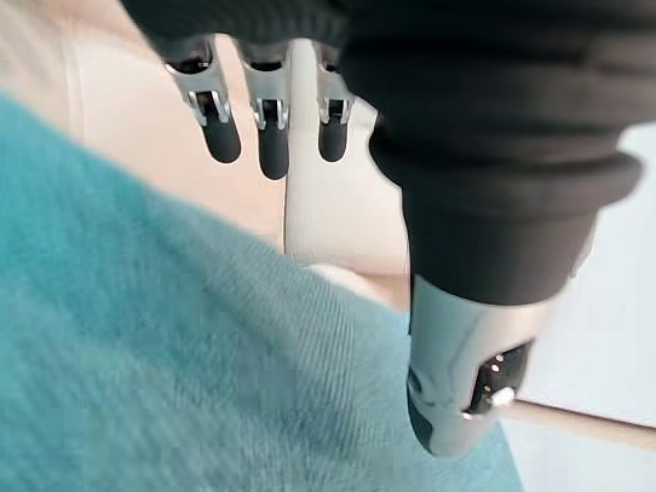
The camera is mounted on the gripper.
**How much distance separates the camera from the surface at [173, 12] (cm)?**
The camera is 6.7 cm from the surface at [173, 12].

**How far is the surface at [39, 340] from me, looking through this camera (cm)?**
Approximately 5.2 cm.

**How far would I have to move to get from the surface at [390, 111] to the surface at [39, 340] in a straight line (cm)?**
It comes to 6.3 cm.

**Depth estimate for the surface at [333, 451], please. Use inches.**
Estimated at 3.1 in.

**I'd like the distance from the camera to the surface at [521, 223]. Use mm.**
The camera is 60 mm from the surface at [521, 223].

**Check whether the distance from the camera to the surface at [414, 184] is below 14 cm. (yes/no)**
Yes.

